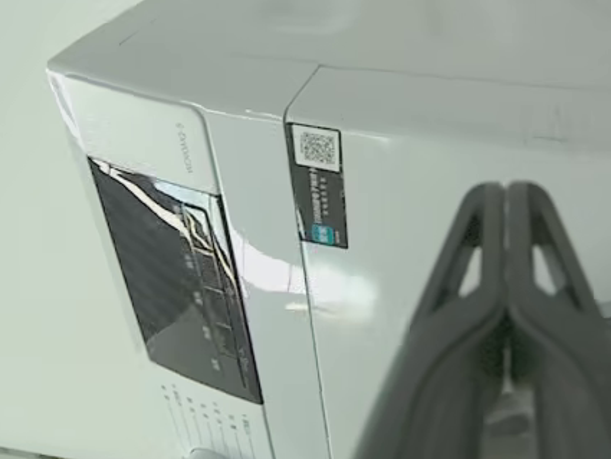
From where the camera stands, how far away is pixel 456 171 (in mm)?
313

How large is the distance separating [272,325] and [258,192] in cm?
8.5

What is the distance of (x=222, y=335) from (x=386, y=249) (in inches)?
5.11

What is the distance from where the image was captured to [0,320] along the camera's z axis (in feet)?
4.89

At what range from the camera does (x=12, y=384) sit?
1495 millimetres

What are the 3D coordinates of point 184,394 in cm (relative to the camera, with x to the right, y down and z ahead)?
(-7.2, 10.2, 48.9)

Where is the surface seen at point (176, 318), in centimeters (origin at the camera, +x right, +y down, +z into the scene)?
(-7.2, 5.0, 44.9)

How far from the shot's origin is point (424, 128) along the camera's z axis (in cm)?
31.6

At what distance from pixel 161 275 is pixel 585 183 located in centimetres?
24.5

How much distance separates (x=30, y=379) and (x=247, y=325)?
1.18 meters

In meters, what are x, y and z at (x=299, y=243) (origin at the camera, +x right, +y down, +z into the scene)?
(-0.002, 0.006, 0.369)

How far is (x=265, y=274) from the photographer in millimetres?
391

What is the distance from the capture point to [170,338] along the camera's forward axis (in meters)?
0.46

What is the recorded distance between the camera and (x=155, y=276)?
0.44 m

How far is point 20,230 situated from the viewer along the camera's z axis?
4.445 feet

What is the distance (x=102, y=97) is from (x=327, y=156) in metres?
0.12

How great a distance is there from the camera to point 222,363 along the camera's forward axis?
1.482 ft
